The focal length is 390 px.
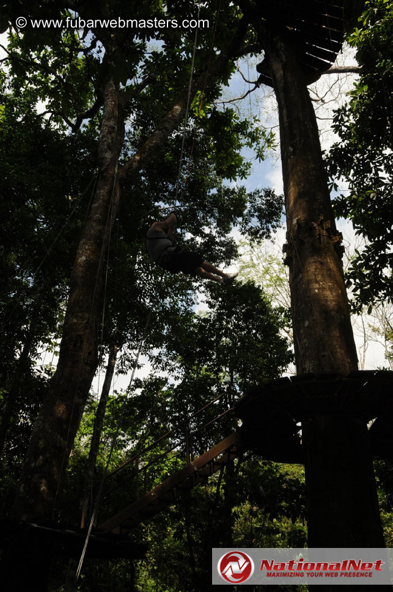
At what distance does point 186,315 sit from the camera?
12.1 metres

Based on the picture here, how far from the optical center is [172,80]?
328 inches

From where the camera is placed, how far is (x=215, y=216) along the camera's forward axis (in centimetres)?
1423

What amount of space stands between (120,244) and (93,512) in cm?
755

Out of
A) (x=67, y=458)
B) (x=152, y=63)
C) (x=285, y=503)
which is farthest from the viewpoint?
(x=285, y=503)

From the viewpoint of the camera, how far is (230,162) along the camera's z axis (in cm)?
1103

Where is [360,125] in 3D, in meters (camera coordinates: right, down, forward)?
(3.17, -3.28, 7.55)

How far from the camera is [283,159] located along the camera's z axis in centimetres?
441

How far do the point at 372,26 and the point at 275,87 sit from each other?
132 inches

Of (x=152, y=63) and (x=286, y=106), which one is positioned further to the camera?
(x=152, y=63)

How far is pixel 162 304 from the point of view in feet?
36.1

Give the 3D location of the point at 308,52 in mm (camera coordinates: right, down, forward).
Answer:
(1605, -3467, 5594)

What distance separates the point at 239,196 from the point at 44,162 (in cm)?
707

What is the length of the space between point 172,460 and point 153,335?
483 cm

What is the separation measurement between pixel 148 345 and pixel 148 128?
7.75 m

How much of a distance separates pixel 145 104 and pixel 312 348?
10.7 metres

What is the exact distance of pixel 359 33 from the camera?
6.88m

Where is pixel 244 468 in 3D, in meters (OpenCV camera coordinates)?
(1.30, 4.62, 10.52)

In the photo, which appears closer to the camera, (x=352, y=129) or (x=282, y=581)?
(x=352, y=129)

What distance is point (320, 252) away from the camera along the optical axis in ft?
11.7

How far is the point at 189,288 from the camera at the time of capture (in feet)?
41.7

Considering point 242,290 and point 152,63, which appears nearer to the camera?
point 152,63

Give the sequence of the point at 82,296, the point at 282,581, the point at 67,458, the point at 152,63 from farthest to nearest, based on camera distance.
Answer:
1. the point at 282,581
2. the point at 152,63
3. the point at 82,296
4. the point at 67,458
